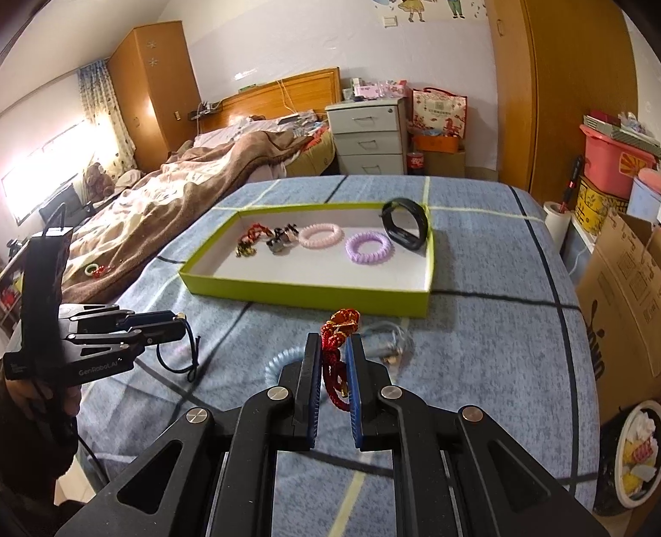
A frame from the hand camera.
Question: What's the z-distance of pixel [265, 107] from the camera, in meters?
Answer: Roughly 1.738 m.

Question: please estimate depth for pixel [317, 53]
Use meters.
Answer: Roughly 1.418 m.

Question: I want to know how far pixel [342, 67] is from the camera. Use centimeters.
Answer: Roughly 144.2 cm.

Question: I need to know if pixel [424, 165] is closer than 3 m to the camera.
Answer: Yes.

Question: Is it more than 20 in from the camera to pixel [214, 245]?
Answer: No.

